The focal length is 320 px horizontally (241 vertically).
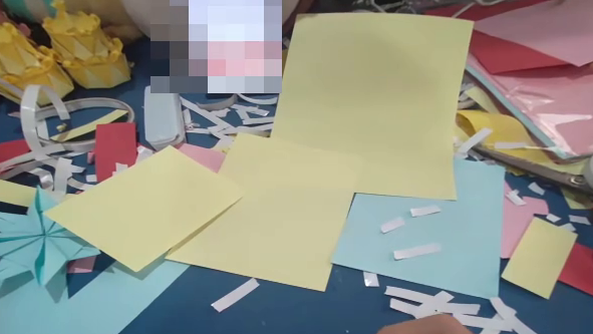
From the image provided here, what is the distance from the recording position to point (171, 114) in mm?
285

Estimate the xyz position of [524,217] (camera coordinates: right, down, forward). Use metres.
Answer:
(0.165, 0.049, 0.230)

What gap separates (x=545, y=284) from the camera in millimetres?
183

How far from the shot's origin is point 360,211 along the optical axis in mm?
230

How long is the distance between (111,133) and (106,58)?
0.336ft

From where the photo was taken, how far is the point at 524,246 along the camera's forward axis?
20.7 cm

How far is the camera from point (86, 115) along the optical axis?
31.9 cm

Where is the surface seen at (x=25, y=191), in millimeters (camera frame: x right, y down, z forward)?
(-187, 22, 216)

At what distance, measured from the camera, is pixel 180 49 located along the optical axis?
0.382 meters

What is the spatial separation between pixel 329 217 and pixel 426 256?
75 mm

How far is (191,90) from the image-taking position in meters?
0.360

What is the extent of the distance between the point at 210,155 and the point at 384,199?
14.3cm

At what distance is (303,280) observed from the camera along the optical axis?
0.180 metres

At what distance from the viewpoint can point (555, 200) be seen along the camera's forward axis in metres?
0.246

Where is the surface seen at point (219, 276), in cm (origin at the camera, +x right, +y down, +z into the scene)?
(-4.9, 8.9, 18.1)
